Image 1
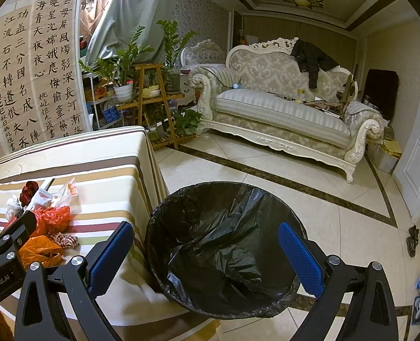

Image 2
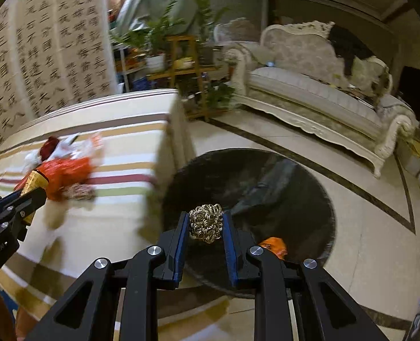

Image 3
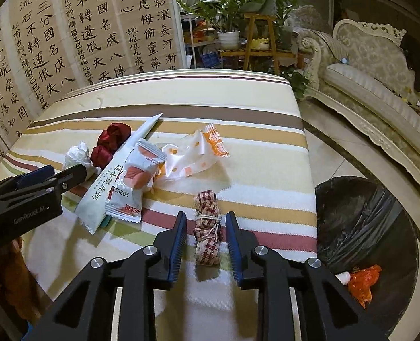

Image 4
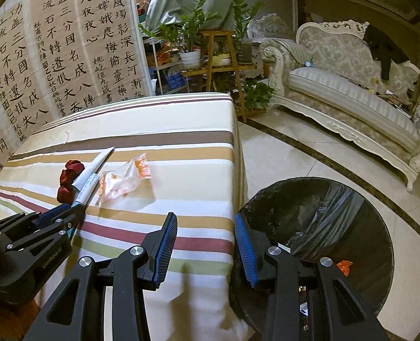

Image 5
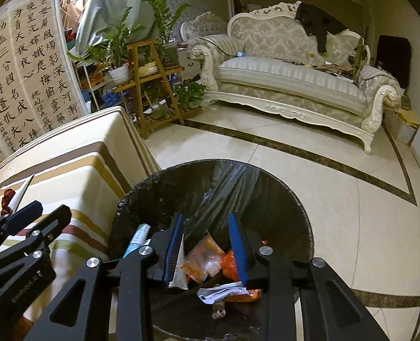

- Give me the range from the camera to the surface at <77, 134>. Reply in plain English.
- Along the camera's viewing axis, the surface at <77, 134> is 12 inches out.
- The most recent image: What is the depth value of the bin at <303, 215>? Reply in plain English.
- In camera coordinates, the bin at <303, 215> has a depth of 8 inches.
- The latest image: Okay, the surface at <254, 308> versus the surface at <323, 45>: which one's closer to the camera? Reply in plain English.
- Weighing the surface at <254, 308> against the surface at <323, 45> for camera distance, the nearer is the surface at <254, 308>.
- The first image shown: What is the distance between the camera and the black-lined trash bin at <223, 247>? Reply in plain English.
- The depth of the black-lined trash bin at <223, 247> is 13 inches.
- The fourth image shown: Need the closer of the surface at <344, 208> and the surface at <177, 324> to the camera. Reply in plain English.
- Between the surface at <344, 208> and the surface at <177, 324>, the one that comes first in depth is the surface at <177, 324>.
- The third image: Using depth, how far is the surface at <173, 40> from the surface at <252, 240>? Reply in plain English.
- A straight line from the surface at <173, 40> to the surface at <252, 240> would be 44 inches long.
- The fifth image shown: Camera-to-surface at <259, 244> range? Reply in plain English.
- The surface at <259, 244> has a depth from the camera of 3 inches.
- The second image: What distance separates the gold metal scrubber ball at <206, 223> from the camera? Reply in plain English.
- The depth of the gold metal scrubber ball at <206, 223> is 5 inches.
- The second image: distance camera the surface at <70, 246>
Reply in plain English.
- In camera coordinates, the surface at <70, 246> has a depth of 5 inches.
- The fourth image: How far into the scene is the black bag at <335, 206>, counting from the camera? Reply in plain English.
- The black bag at <335, 206> has a depth from the camera of 10 inches.
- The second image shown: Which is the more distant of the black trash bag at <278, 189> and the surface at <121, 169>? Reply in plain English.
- As for the black trash bag at <278, 189> and the surface at <121, 169>, the farther away is the black trash bag at <278, 189>.
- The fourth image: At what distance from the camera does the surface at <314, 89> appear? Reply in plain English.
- The surface at <314, 89> has a depth from the camera of 43 inches.
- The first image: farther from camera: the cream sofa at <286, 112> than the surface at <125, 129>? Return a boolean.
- True
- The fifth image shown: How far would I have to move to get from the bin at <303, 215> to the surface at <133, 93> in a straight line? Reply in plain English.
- The direct distance between the bin at <303, 215> and the surface at <133, 93> works out to 55 inches.
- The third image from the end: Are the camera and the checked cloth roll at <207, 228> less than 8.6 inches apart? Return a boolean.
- True
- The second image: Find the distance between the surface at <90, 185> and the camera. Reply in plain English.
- The distance between the lens and the surface at <90, 185> is 7 inches.
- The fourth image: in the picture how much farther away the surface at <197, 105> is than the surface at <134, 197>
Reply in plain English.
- From the camera, the surface at <197, 105> is more distant than the surface at <134, 197> by 6 inches.
